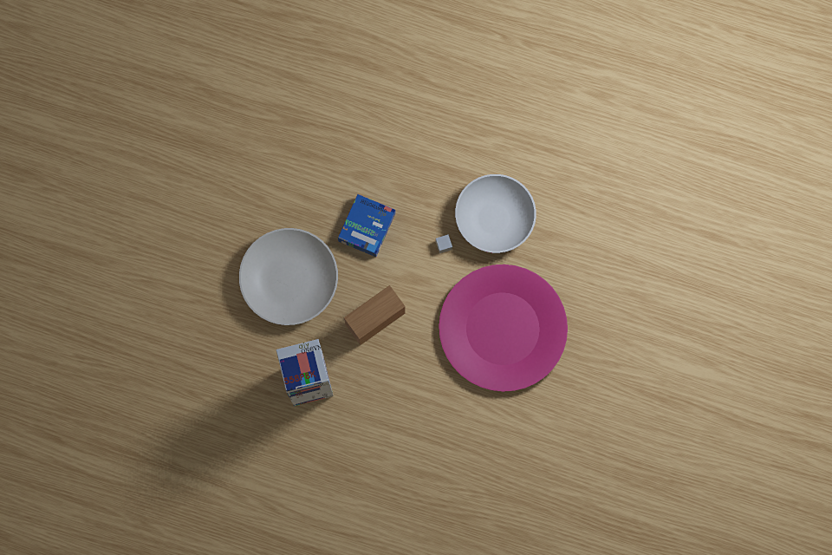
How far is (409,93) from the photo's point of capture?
2.710m

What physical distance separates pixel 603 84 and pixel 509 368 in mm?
534

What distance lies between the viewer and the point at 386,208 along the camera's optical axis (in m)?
2.639

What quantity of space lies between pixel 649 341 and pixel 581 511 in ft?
1.022

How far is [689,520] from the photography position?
2.568 m

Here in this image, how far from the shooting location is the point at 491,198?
266.9 cm

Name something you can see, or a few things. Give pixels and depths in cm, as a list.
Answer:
- cube [444,244]: 263.3 cm

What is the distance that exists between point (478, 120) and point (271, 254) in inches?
17.03

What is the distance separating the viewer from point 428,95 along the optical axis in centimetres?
270.9

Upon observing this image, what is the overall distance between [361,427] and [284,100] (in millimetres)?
591

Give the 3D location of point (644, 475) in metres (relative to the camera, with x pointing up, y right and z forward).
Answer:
(-0.332, 0.382, 2.582)

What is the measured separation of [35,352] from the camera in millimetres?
2610

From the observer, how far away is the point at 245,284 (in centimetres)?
261.5

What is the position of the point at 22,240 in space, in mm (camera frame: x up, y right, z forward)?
(63, -677, 2648)

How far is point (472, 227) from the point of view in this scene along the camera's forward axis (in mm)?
2656
